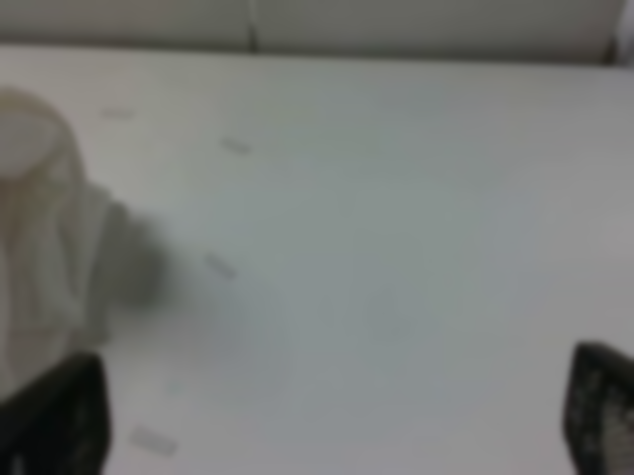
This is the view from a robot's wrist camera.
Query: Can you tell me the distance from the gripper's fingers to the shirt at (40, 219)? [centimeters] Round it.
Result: 27 cm.
